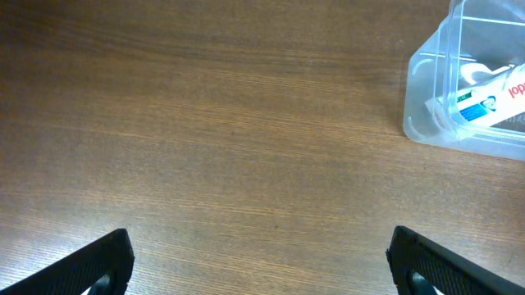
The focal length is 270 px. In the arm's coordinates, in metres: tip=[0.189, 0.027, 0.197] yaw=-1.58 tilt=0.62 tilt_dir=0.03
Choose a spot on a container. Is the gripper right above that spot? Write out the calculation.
Container: pixel (472, 49)
Going straight down, the gripper lands at: (267, 208)
Offset right in the image ~ 0.232 m
Offset up in the image ~ 0.181 m
Image right, in the arm's axes = (cos(yaw), sin(yaw)) = (cos(-1.58), sin(-1.58)) = (-0.009, -1.000)
Image up, in the arm's axes = (-sin(yaw), cos(yaw)) = (1.000, -0.009)
Move = offset right * image right + offset up * image up = 0.232 * (-0.009, -1.000) + 0.181 * (1.000, -0.009) = (0.179, -0.234) m
Goal = tip + move = (0.189, 0.027) + (0.179, -0.234) = (0.368, -0.207) m
Length of the move = sqrt(0.179**2 + (-0.234)**2) = 0.295 m
Lined up (within 0.02 m)? 0.295 >= 0.02, so no
